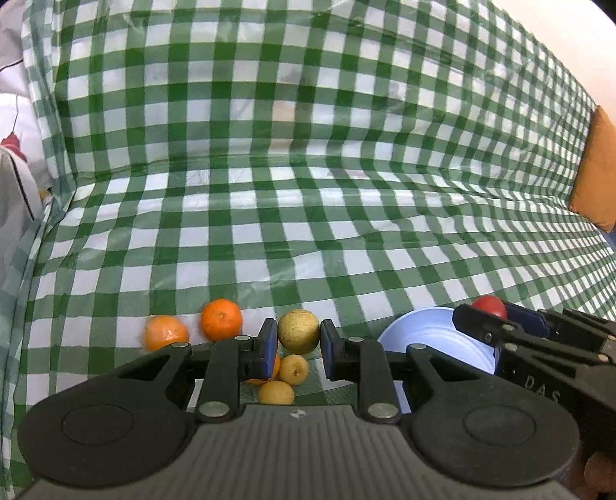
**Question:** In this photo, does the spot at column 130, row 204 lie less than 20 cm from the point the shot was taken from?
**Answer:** no

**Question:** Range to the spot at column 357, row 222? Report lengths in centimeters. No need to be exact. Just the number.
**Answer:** 38

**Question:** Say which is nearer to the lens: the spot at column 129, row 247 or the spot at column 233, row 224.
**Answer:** spot at column 129, row 247

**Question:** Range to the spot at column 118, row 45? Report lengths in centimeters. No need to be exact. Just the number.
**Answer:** 24

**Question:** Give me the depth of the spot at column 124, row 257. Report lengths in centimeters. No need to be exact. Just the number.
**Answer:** 27

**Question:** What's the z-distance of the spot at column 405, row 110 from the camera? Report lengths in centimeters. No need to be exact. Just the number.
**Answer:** 42

